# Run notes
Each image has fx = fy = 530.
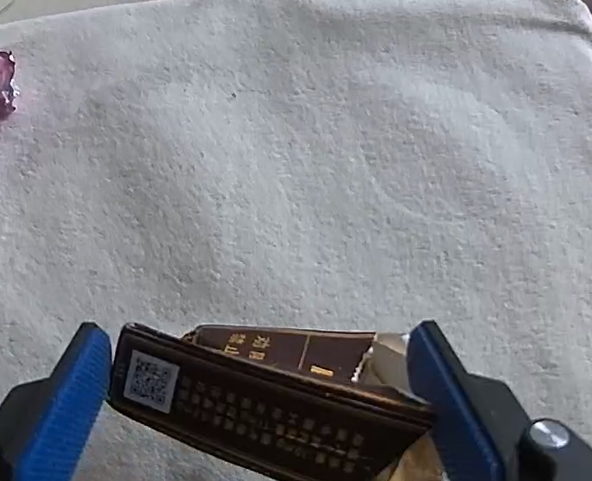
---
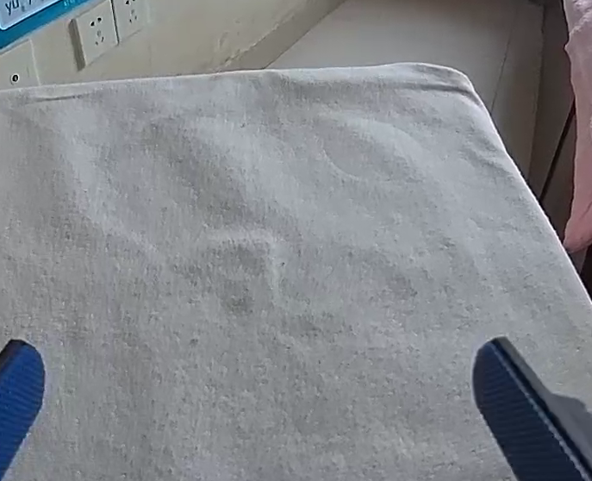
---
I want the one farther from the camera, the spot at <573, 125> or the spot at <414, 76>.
The spot at <573, 125>.
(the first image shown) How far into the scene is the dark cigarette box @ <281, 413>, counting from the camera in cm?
10.6 centimetres.
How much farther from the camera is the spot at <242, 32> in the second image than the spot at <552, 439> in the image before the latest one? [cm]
110.0 centimetres.
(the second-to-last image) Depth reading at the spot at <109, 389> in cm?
11.9 centimetres.
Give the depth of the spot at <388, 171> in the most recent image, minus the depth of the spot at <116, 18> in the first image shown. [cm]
10.1 centimetres.
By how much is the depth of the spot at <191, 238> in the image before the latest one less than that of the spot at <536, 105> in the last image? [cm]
105.4 centimetres.
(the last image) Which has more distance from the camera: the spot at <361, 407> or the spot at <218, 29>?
The spot at <218, 29>.
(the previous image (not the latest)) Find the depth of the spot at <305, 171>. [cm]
22.0 centimetres.
